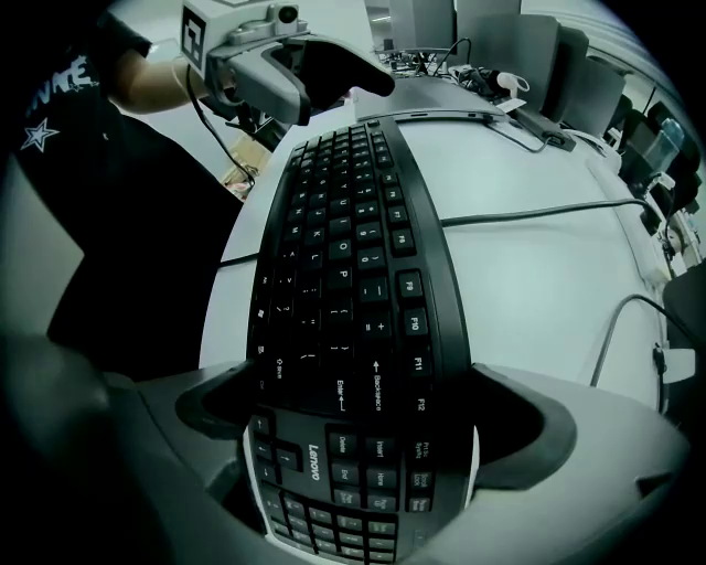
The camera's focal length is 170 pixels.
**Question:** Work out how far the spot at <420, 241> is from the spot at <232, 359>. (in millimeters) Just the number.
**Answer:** 181

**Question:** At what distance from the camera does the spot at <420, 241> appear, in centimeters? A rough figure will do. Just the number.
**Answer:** 10

